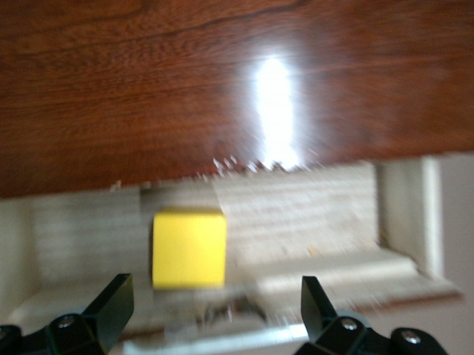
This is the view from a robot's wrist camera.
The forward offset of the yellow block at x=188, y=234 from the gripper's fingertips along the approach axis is 0.042m.
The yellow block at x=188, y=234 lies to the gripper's left.
